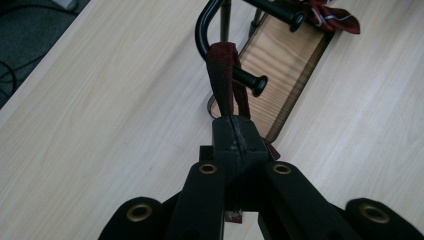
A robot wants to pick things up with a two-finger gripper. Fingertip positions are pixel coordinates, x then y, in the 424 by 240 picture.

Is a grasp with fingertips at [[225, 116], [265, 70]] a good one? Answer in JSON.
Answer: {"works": true}

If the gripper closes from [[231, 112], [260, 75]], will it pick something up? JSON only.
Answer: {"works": true}

